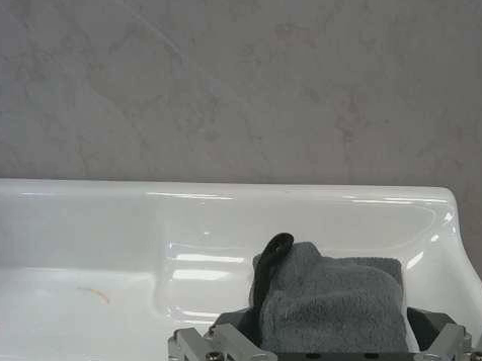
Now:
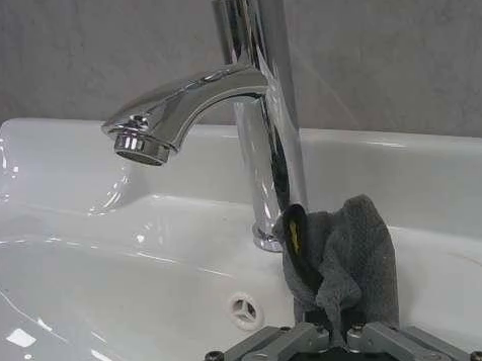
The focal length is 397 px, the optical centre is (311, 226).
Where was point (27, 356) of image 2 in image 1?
out of view
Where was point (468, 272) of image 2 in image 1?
[90, 304]
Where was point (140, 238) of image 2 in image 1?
out of view
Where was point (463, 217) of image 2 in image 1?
[94, 254]
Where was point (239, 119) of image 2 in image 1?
out of view
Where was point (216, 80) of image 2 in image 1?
out of view
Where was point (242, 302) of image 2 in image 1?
out of view
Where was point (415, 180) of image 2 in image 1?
[44, 223]
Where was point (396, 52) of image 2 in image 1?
[3, 103]
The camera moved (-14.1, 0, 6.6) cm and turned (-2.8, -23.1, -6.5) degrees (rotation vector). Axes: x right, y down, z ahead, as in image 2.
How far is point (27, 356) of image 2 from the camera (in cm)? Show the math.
Same point in image 1: out of view, so can't triangulate
Estimated depth ≈ 32.4 cm
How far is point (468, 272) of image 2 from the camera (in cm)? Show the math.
Same point in image 1: (90, 304)
Lens distortion: small
With the camera's turn undone = (90, 304) rotated by (2.8, 23.1, 6.5) degrees = (265, 262)
Shift in x = 265 - 468 = -203 px
Pixels from centre = 265 - 311 = -46 px
Depth = (focal length × move right - pixels from centre × move ahead) / shift = (397 × (-14.1) - (-46) × 6.6) / (-203) = (-5597.7 - (-303.6)) / (-203) = -5294.1 / (-203) = 26.1 cm
